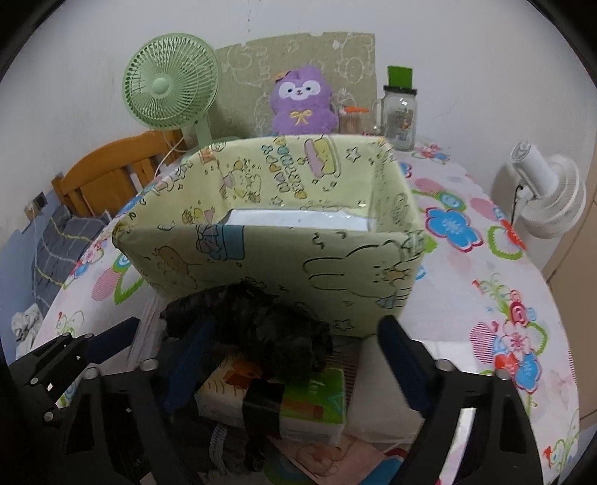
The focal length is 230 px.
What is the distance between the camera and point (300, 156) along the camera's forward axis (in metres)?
0.21

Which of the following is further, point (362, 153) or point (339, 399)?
point (362, 153)

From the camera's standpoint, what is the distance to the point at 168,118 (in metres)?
0.34

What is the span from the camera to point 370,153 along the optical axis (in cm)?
19.6

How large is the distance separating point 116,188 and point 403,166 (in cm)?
96.5

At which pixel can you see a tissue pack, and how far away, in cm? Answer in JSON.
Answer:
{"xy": [276, 396], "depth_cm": 9.4}

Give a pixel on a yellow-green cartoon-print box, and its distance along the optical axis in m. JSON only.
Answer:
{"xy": [284, 239], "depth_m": 0.099}

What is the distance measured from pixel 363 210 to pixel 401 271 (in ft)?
0.49

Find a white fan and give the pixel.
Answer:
[549, 198]

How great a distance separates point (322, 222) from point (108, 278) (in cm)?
28.8

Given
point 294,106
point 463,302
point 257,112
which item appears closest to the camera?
point 463,302

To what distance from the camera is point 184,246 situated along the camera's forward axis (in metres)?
0.11

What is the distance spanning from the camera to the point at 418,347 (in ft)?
0.25

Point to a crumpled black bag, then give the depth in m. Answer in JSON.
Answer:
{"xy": [261, 328], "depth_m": 0.108}

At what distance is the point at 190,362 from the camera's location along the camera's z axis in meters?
0.08

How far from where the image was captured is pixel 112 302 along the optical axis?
0.665 ft

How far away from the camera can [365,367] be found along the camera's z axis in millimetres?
127

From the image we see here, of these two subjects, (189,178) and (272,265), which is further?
(189,178)

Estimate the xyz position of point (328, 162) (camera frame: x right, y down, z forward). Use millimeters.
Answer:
(31, -91, 209)

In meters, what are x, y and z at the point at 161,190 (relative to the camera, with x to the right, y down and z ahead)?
(-0.116, -0.056, 0.166)

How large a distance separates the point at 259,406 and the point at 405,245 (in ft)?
0.31
